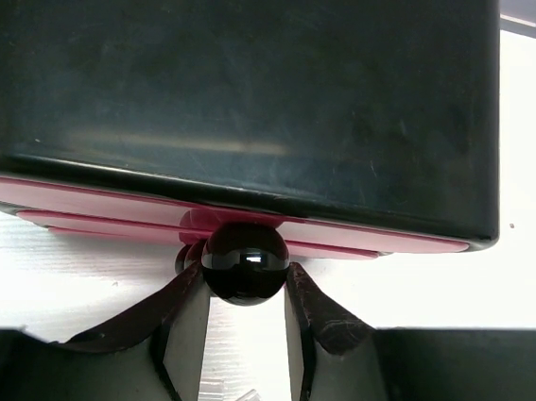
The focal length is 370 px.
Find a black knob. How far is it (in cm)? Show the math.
Location: (245, 255)
Opposite edges: (202, 264), (288, 264)
Apparent span = 288 - 202 = 86 px
Physical span ≈ 3.0 cm
Depth = focal length · physical span / apparent span = 370 · 3.0 / 86 = 12.9 cm
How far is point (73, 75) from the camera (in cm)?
9.0
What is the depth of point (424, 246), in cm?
14.2
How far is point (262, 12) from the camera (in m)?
0.105
